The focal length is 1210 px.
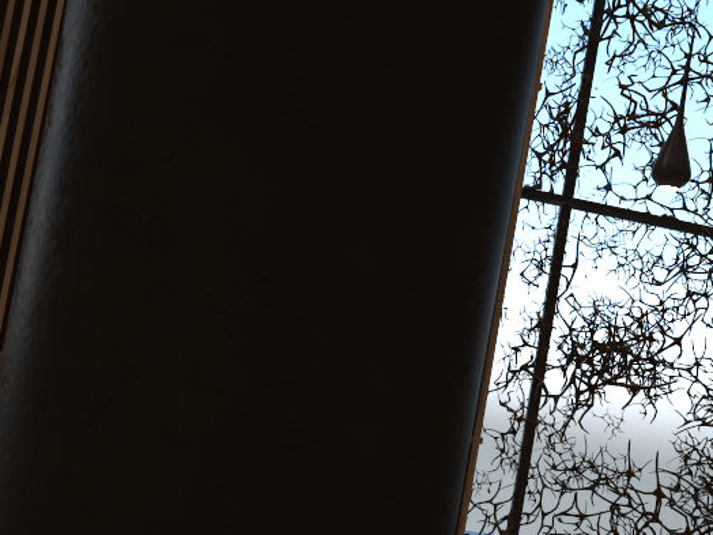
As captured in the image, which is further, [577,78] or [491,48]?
[577,78]

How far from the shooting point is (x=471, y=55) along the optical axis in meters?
0.67

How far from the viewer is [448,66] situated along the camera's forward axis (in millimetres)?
657

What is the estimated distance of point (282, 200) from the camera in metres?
0.62

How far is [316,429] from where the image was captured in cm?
61

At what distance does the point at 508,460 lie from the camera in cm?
684

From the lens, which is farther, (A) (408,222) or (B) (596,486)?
(B) (596,486)

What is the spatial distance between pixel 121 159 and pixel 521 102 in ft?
0.79

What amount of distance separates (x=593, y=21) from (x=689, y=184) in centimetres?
108

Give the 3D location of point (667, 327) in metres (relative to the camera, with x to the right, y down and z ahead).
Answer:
(1.80, 0.35, 7.11)

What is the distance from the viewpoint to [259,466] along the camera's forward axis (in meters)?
0.60

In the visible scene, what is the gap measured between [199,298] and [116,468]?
3.8 inches

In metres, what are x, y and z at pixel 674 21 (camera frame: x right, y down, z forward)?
(1.78, -1.38, 6.98)

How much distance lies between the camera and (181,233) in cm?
62

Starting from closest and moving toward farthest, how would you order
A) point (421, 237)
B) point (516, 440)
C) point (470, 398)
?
1. point (421, 237)
2. point (470, 398)
3. point (516, 440)

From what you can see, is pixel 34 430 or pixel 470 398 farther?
pixel 470 398

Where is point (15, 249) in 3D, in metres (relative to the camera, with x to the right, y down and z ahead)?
(-1.70, -0.09, 5.94)

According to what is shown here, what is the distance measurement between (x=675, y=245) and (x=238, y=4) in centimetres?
681

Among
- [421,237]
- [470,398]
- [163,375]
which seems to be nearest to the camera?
[163,375]

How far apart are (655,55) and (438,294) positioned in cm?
691

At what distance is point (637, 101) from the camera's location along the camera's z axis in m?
7.19

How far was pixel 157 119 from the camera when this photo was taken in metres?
0.63

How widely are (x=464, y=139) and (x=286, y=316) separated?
14 cm
